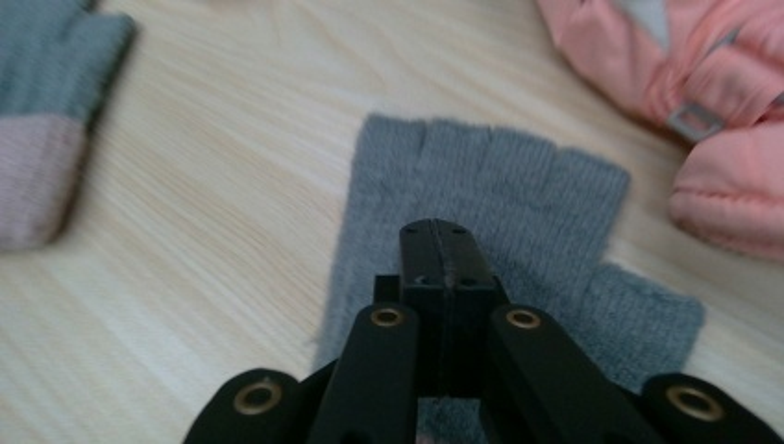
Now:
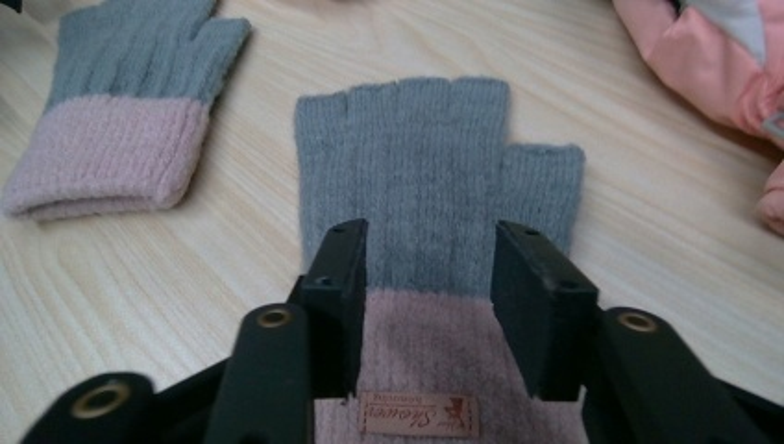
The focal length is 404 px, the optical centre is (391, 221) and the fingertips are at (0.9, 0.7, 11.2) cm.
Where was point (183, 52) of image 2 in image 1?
[50, 58]
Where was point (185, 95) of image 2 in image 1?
[52, 111]
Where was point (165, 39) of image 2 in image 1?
[28, 42]
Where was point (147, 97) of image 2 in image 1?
[7, 115]
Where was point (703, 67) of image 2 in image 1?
[611, 55]
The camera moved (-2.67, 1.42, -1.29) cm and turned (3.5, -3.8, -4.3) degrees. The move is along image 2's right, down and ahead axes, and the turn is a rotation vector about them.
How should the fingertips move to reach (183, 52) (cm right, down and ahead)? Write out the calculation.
In image 1: (50, 58)
Lens distortion: small
Without the rotation = (50, 58) rotated by (-3.5, 3.8, 4.3) degrees = (112, 71)
Disparity in x = 112 - 183 = -71 px
Pixels from centre = 112 - 391 = -279 px
Depth = (focal length * move right - pixels from centre * move ahead) / disparity = (404 * (-2.67) - (-279) * (-1.29)) / (-71) = (-1078.68 - 359.91) / (-71) = -1438.59 / (-71) = 20.3 cm
Right of the camera = (x - centre x) * depth / focal length = (183 - 391) * 20.3 / 404 = -10.5 cm
Down from the camera = (y - centre y) * depth / focal length = (52 - 221) * 20.3 / 404 = -8.5 cm
Offset = (right, down, depth) - fingertips = (-10.5, -8.5, 20.3) - (0.9, 0.7, 11.2) = (-11.4, -9.2, 9.1) cm
Between the fingers? no
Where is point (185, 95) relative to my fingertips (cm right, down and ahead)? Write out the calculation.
In image 1: (52, 111)
Lens distortion: small
Without the rotation = (52, 111) rotated by (-3.5, 3.8, 4.3) degrees = (108, 119)
Disparity in x = 108 - 185 = -77 px
Pixels from centre = 108 - 391 = -283 px
Depth = (focal length * move right - pixels from centre * move ahead) / disparity = (404 * (-2.67) - (-283) * (-1.29)) / (-77) = (-1078.68 - 365.07) / (-77) = -1443.75 / (-77) = 18.8 cm
Right of the camera = (x - centre x) * depth / focal length = (185 - 391) * 18.8 / 404 = -9.6 cm
Down from the camera = (y - centre y) * depth / focal length = (95 - 221) * 18.8 / 404 = -5.9 cm
Offset = (right, down, depth) - fingertips = (-9.6, -5.9, 18.8) - (0.9, 0.7, 11.2) = (-10.5, -6.6, 7.6) cm
Between the fingers? no
